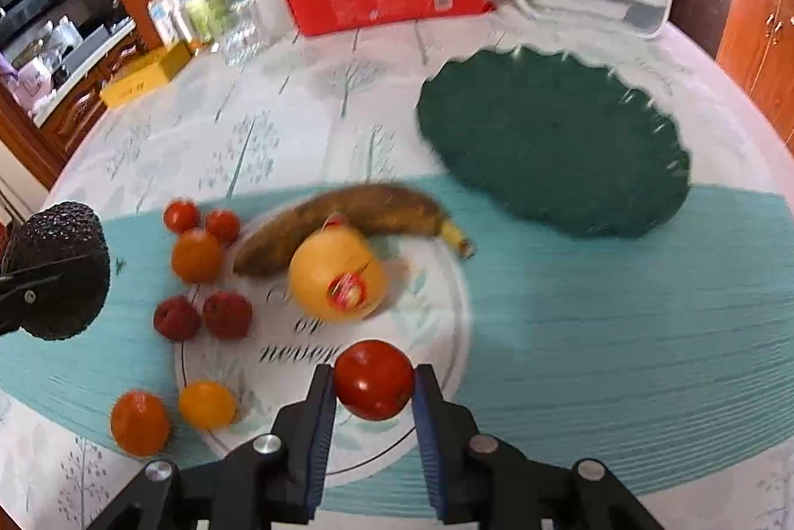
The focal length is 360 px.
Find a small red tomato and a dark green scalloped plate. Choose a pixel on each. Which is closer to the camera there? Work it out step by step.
Small red tomato: pixel (373, 376), depth ~ 11.2 cm
Dark green scalloped plate: pixel (577, 151), depth ~ 24.4 cm
Compare the depths: 11.2 < 24.4
Closer to the camera: small red tomato
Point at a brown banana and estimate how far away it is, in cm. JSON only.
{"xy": [373, 208], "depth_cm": 22.3}
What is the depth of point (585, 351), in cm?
18.3
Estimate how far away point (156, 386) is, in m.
0.223
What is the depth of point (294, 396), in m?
0.204
